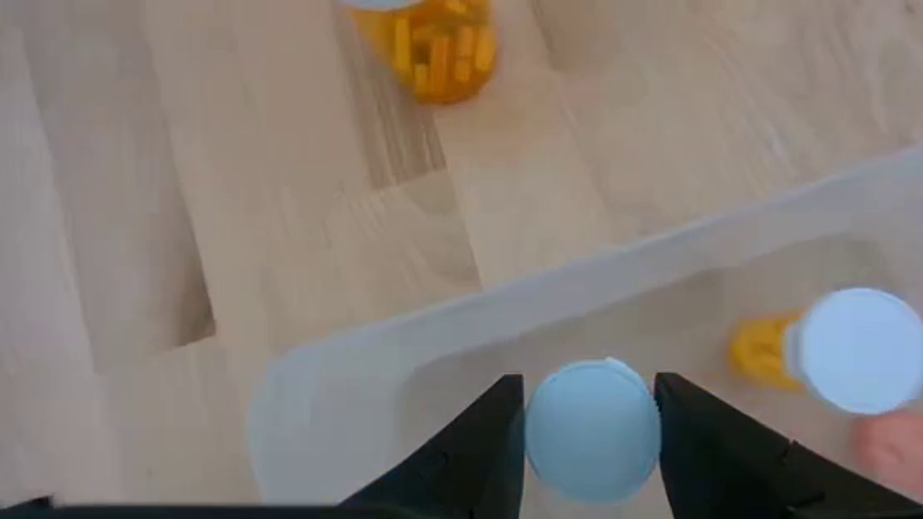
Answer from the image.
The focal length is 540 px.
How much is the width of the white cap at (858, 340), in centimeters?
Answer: 2.7 cm
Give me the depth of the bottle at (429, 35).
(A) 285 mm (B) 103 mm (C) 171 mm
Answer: (C)
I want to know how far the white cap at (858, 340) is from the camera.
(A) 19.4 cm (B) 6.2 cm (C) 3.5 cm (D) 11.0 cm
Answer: (D)
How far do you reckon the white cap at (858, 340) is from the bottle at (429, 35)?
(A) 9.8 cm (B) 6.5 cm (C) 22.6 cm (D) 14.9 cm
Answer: (D)
